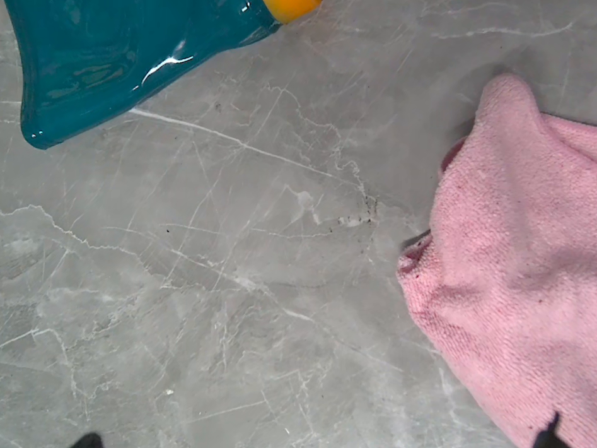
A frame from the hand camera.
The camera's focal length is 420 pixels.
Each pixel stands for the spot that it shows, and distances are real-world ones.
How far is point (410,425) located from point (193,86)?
11.2 inches
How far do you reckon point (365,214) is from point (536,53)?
5.6 inches
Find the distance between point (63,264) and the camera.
15.0 inches
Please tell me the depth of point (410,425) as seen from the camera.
10.9 inches
